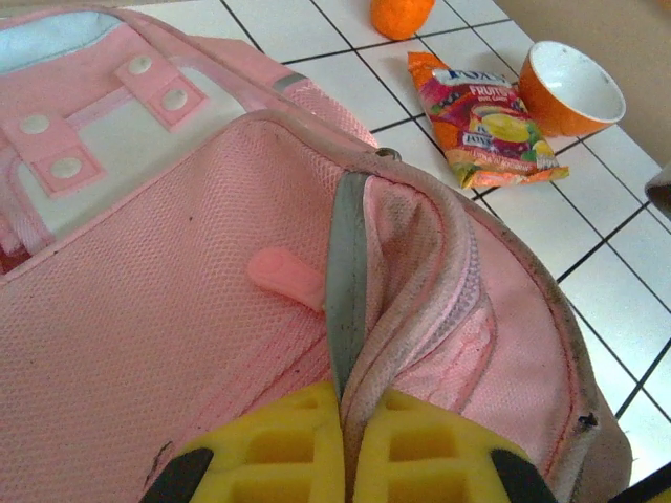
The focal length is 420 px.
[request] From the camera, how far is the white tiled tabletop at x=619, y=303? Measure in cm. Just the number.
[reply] 36.8
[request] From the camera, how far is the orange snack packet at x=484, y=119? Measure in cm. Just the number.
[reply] 38.1
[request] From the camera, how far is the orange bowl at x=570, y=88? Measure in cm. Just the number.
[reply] 46.7
